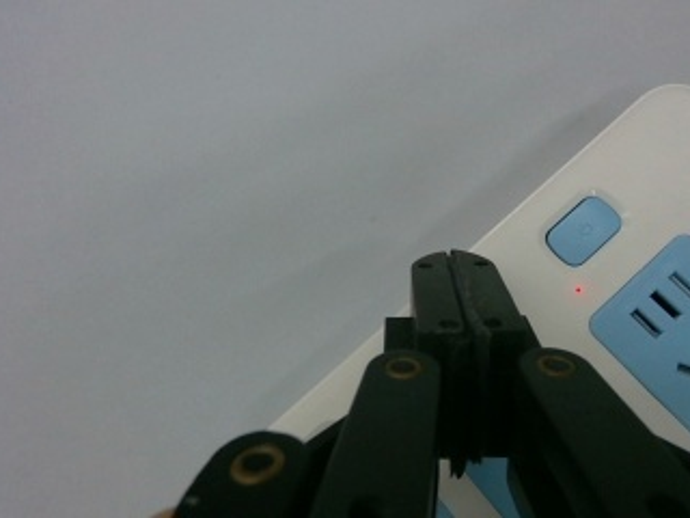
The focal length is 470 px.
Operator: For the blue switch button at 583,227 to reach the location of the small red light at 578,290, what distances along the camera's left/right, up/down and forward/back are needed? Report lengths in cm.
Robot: 0.2 cm to the left, then 1.5 cm down, then 0.4 cm back
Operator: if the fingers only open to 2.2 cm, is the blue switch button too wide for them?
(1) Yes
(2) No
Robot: (2) No
